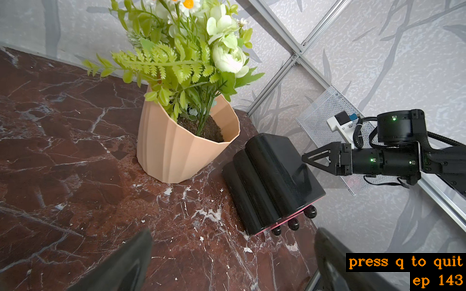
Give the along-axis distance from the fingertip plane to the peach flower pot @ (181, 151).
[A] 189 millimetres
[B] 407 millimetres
A
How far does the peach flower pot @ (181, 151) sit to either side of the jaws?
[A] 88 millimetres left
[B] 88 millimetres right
A
